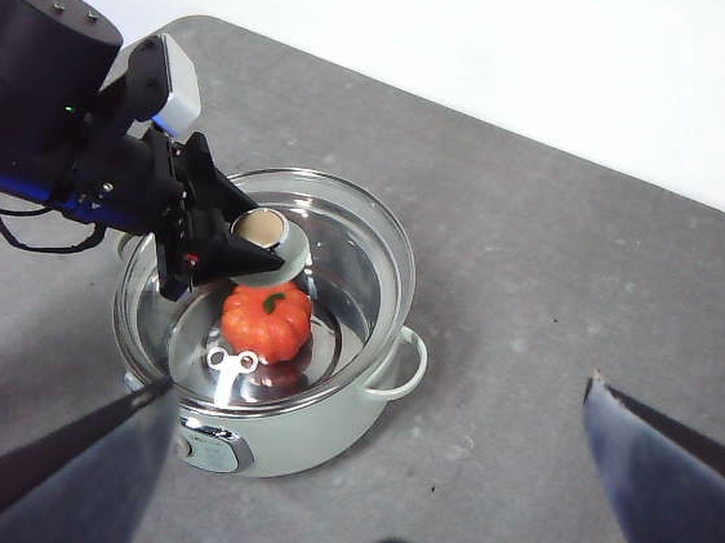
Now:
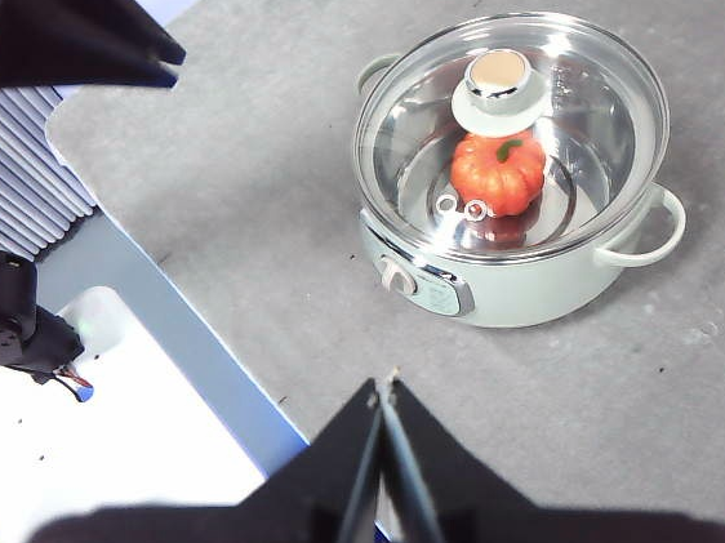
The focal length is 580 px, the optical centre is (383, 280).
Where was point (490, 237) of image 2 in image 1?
[268, 383]
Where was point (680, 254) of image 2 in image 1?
[435, 379]
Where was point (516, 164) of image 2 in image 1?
[282, 314]
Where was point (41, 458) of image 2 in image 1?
out of view
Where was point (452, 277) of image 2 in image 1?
[227, 434]
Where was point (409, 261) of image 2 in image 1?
[182, 423]
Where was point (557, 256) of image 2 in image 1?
[327, 398]
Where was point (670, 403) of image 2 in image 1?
[444, 520]
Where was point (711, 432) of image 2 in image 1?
[481, 541]
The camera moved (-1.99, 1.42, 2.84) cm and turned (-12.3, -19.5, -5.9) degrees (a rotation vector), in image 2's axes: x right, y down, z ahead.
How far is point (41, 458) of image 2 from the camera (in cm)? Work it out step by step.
In image 1: out of view, so can't triangulate
Depth by eye ≈ 54.8 cm
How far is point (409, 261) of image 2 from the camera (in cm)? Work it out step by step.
In image 1: (182, 423)
Lens distortion: small
Corrected for the turn = (182, 423) rotated by (12.3, 19.5, 5.9) degrees = (383, 281)
Parallax in x = 383 - 409 = -26 px
Pixels from centre = 383 - 383 = 0 px
Depth = (focal length · move right - pixels from centre · move ahead) / parallax = (580 · (-1.99) - 0 · 2.84) / (-26) = (-1154.2 - 0) / (-26) = -1154.2 / (-26) = 44.4 cm
